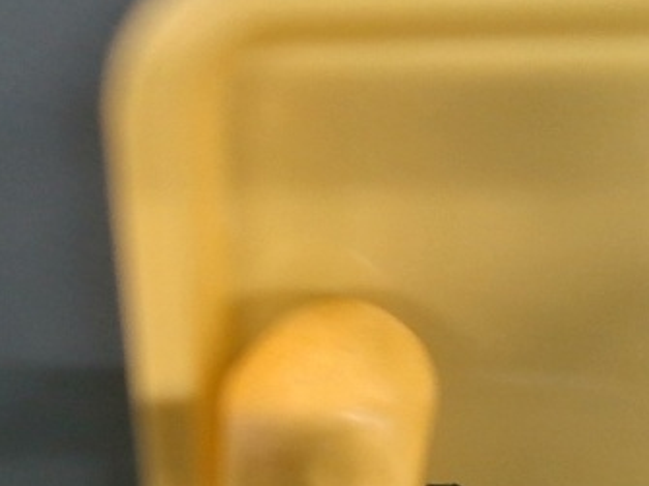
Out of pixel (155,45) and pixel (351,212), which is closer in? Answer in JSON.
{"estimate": "pixel (155,45)"}
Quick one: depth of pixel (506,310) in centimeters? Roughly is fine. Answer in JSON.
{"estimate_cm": 22}
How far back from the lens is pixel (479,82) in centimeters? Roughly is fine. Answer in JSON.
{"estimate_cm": 20}
